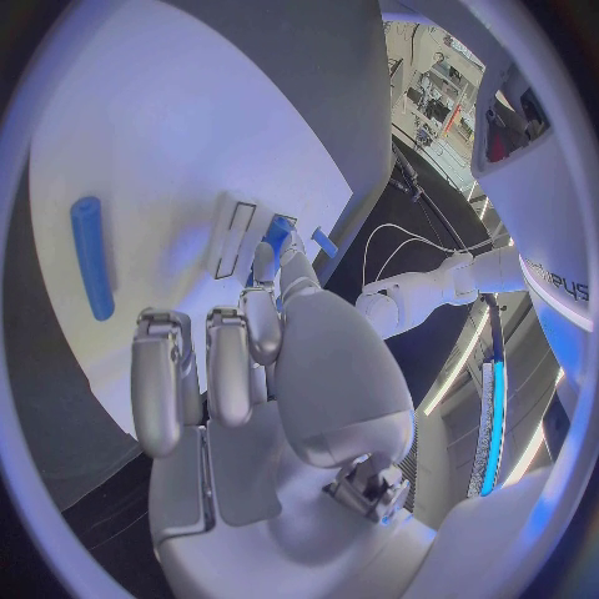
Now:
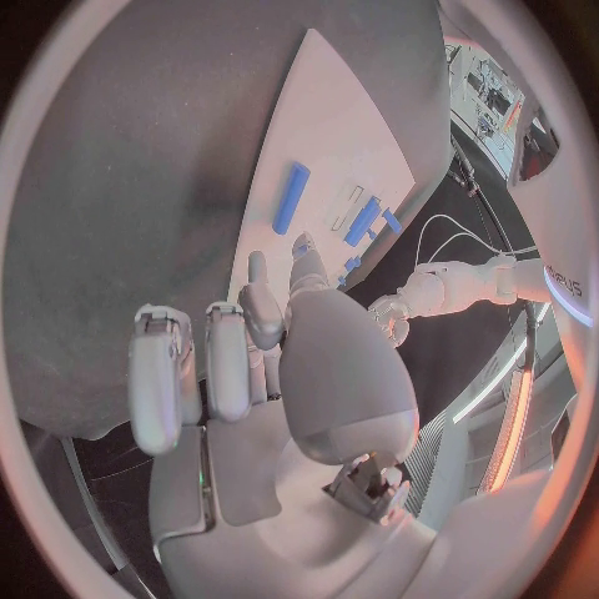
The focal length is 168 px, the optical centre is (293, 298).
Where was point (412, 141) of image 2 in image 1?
[341, 136]
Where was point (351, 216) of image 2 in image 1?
[248, 255]
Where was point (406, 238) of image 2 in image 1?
[350, 257]
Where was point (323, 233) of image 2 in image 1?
[214, 287]
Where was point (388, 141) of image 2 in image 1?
[298, 131]
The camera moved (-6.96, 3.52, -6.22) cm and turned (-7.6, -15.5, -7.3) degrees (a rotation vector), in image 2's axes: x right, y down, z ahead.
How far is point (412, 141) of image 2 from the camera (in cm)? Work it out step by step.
Match in image 1: (341, 136)
Lens distortion: too large to triangulate
Depth ≈ 17.2 cm
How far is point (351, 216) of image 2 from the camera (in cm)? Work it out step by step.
Match in image 1: (248, 255)
Lens distortion: too large to triangulate
Depth ≈ 19.7 cm
